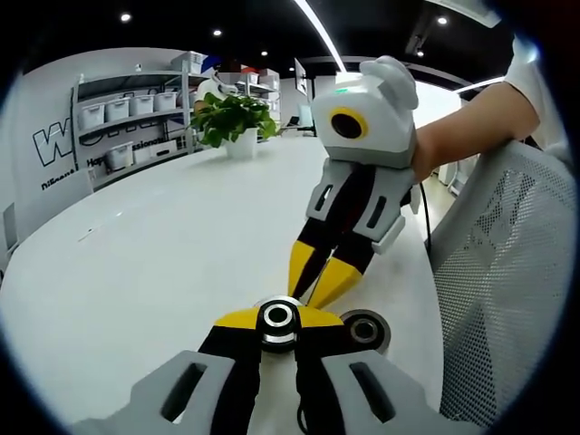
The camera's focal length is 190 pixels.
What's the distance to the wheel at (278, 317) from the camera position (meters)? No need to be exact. 0.12
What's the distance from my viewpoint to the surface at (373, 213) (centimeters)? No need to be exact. 13
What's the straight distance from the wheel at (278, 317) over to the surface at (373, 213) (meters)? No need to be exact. 0.10
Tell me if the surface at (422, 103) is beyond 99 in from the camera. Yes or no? yes
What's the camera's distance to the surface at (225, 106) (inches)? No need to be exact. 25
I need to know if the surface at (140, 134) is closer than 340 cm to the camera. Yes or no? yes
